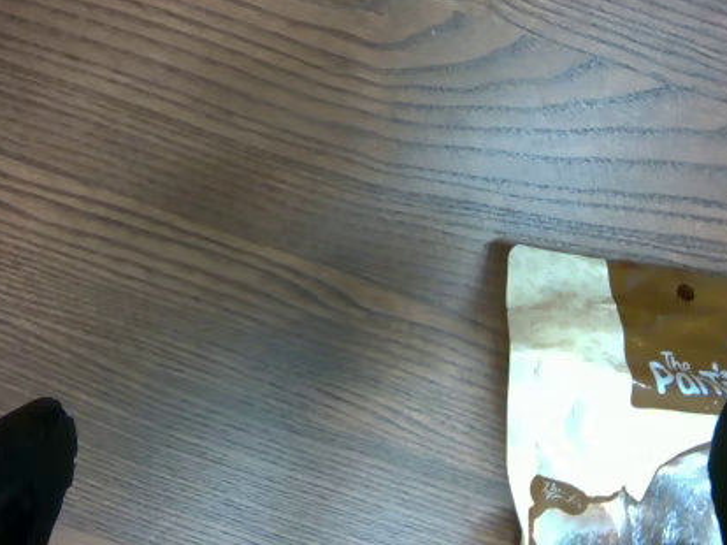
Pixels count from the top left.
Prompt: Along the gripper's forward direction, how far do the fingertips have left to the brown-and-white snack bag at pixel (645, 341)? Give it in millimetres. A rough figure will do. Return JSON.
Response: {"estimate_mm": 126}

Prompt: distance left right from fingers to the brown-and-white snack bag? Give it in millimetres. A rough figure will do. Return JSON. Positive means left.
Response: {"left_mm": -115}

